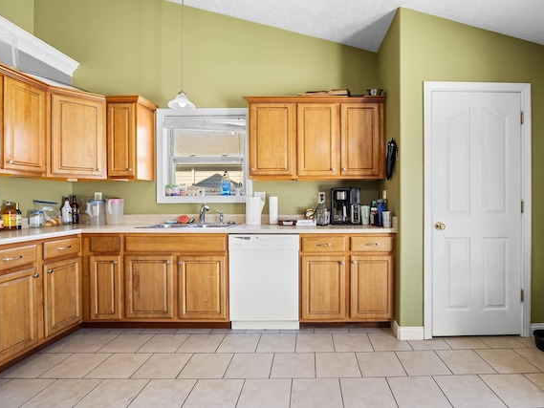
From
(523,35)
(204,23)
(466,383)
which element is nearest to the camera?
(466,383)

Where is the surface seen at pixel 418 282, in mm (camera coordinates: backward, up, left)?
(-2664, -661, -1235)

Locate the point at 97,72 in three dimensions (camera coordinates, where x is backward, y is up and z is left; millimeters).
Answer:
(-3544, 1424, 1884)

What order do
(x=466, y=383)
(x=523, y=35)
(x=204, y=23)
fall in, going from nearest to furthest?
(x=466, y=383) → (x=523, y=35) → (x=204, y=23)

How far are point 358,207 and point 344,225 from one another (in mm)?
230

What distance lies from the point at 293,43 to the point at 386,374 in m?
3.19

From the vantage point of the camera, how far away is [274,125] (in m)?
3.11

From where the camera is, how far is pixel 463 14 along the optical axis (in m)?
2.54

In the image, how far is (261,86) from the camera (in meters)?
3.46

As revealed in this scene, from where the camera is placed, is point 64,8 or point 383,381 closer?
point 383,381

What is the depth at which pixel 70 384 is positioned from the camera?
2.11m

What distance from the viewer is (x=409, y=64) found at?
2653mm

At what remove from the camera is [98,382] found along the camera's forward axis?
212cm

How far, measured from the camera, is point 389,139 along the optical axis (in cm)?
293

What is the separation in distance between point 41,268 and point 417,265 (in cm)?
298

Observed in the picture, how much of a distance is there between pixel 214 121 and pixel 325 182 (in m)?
1.38

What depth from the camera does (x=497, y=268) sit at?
2.66 meters

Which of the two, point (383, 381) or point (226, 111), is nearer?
point (383, 381)

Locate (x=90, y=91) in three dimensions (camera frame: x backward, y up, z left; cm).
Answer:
(-356, 122, 196)

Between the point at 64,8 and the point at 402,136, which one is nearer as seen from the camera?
the point at 402,136

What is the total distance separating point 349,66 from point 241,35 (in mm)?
1204

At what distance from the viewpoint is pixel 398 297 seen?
2712mm

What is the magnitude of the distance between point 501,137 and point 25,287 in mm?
3875
